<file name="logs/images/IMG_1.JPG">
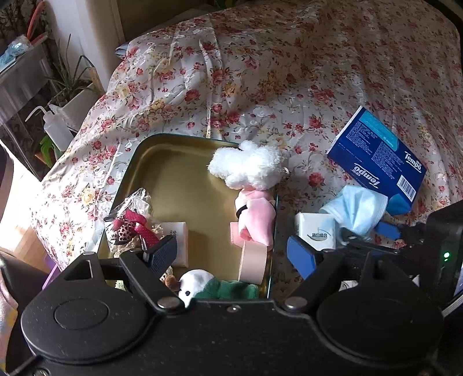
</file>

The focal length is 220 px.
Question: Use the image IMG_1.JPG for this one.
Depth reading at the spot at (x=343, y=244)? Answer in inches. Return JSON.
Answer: {"answer_in": 9.5}

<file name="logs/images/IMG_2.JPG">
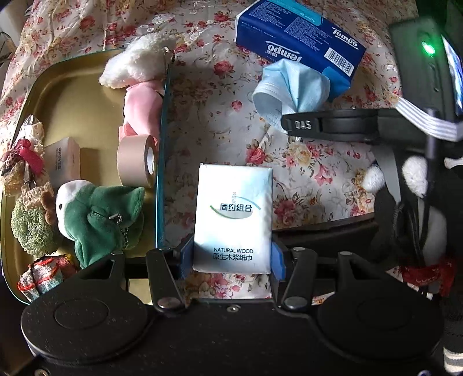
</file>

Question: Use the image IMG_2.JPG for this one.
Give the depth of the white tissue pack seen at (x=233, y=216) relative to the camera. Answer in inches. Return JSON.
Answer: {"answer_in": 5.3}

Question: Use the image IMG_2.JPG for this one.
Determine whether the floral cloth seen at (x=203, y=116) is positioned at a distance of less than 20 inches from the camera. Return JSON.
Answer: {"answer": true}

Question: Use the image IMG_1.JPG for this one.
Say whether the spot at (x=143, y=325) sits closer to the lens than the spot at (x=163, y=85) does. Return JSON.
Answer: {"answer": true}

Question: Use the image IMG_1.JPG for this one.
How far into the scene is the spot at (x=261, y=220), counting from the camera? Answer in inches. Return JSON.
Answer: {"answer_in": 9.4}

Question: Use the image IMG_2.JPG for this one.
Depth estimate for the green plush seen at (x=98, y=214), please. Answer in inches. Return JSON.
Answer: {"answer_in": 5.4}

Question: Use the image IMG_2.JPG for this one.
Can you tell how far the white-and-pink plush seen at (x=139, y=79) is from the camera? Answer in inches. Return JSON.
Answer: {"answer_in": 7.3}

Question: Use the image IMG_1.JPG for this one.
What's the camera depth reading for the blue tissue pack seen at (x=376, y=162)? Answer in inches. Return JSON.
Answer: {"answer_in": 10.1}

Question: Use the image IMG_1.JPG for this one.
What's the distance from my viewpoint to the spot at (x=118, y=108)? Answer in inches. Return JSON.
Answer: {"answer_in": 13.1}

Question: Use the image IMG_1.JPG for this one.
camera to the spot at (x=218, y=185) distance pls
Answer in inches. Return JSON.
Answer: {"answer_in": 11.9}

